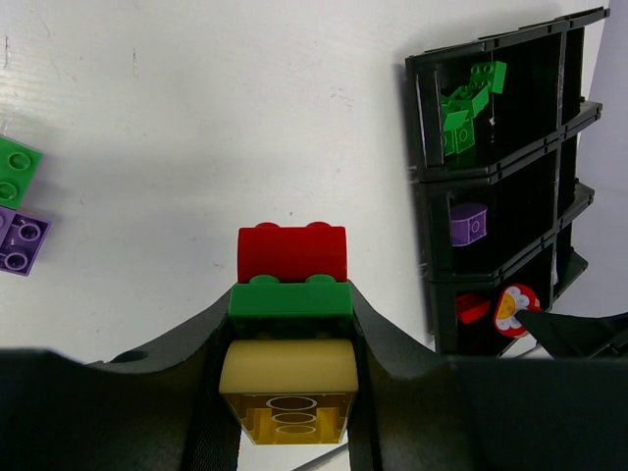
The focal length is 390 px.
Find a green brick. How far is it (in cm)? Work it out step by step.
Pixel: (21, 159)
Edges: (20, 144), (20, 204)
Apparent size = 204 - 144 = 60 px
Actual size ≈ 3.0 cm
Depth = focal length * actual size / apparent size = 390 * 3.0 / 60 = 19.5 cm
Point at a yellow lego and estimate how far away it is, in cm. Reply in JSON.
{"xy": [288, 390], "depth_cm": 8.2}
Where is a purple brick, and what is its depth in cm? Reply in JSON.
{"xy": [469, 215], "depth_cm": 43.1}
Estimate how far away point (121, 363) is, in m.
0.07
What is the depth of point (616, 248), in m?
0.67
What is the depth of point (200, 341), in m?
0.09
